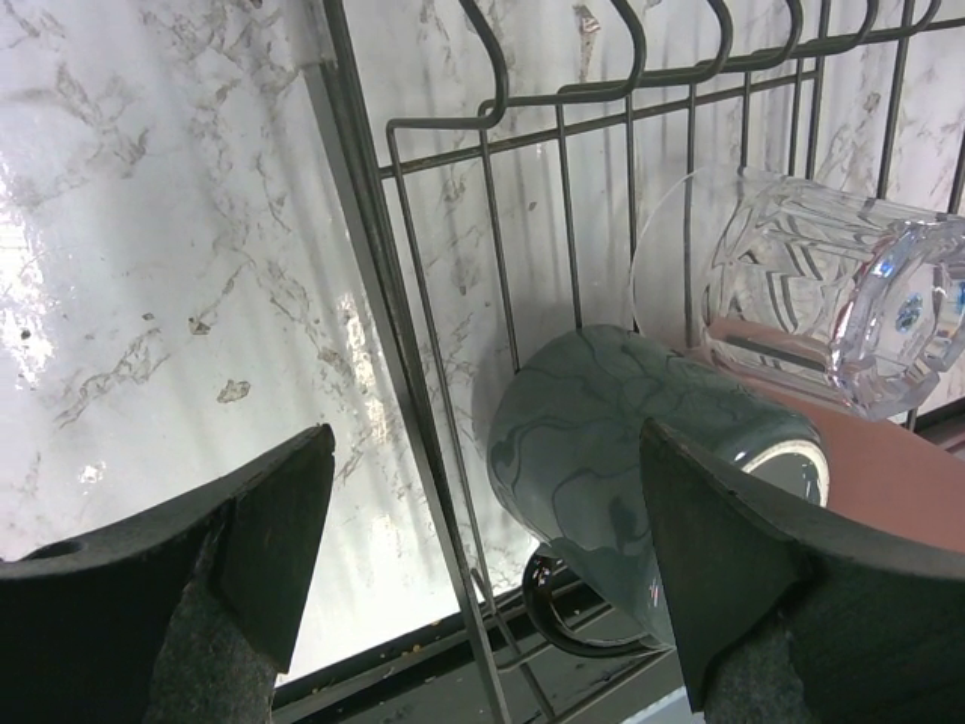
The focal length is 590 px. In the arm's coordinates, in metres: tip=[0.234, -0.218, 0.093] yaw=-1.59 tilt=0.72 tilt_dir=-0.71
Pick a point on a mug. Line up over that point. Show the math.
Mug: pixel (564, 460)
Spot straight below the gripper: (377, 348)
Error right in the picture ≈ 0.044 m
Error up in the picture ≈ -0.030 m
Picture right, in the arm's axes = (cos(yaw), sin(yaw)) = (cos(-1.59), sin(-1.59)) = (-0.019, -1.000)
Picture up, in the arm's axes = (-sin(yaw), cos(yaw)) = (1.000, -0.019)
Move = error right × picture right + error up × picture up = 0.044 × (-0.019, -1.000) + (-0.030) × (1.000, -0.019) = (-0.031, -0.043) m
New position = tip + move = (0.234, -0.218) + (-0.031, -0.043) = (0.203, -0.261) m
Length of the move = √((-0.031)² + (-0.043)²) = 0.053 m
Lined up before the move (within 0.02 m)? 0.053 ≥ 0.02, so no
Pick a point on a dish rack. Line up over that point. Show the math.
Dish rack: pixel (386, 248)
Spot straight below the gripper: (377, 348)
Error right in the picture ≈ 0.006 m
Error up in the picture ≈ 0.036 m
Picture right, in the arm's axes = (cos(yaw), sin(yaw)) = (cos(-1.59), sin(-1.59)) = (-0.019, -1.000)
Picture up, in the arm's axes = (-sin(yaw), cos(yaw)) = (1.000, -0.019)
Move = error right × picture right + error up × picture up = 0.006 × (-0.019, -1.000) + 0.036 × (1.000, -0.019) = (0.036, -0.007) m
New position = tip + move = (0.234, -0.218) + (0.036, -0.007) = (0.270, -0.225) m
Length of the move = √(0.036² + (-0.007)²) = 0.037 m
Lined up before the move (within 0.02 m)? 0.037 ≥ 0.02, so no
